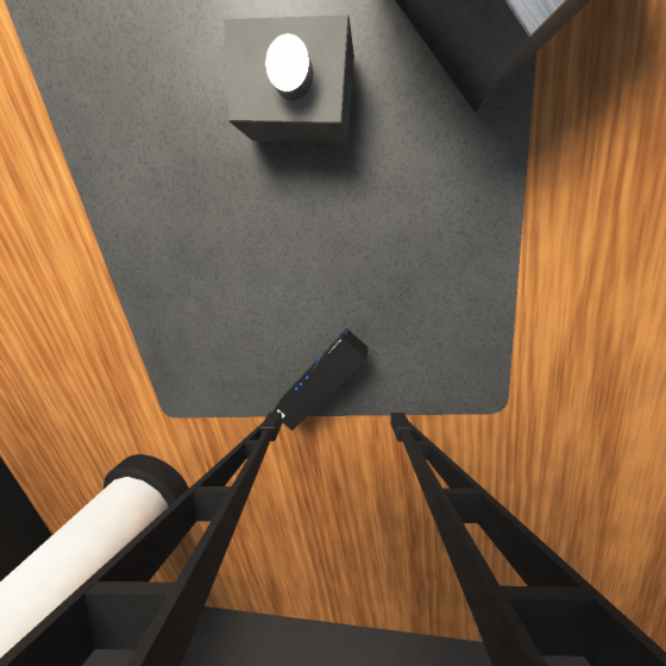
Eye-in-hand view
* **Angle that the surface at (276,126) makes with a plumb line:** 2°
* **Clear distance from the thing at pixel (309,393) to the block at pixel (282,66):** 11.8 centimetres
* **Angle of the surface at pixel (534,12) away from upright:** 90°
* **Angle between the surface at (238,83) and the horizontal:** 0°
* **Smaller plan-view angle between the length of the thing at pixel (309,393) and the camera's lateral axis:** 50°
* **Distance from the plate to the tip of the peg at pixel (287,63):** 0.9 centimetres
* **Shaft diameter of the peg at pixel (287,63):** 2.1 centimetres
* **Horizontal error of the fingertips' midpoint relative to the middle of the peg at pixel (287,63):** 16.8 centimetres
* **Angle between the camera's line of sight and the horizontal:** 69°
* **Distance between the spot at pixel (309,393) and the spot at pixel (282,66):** 18.4 centimetres
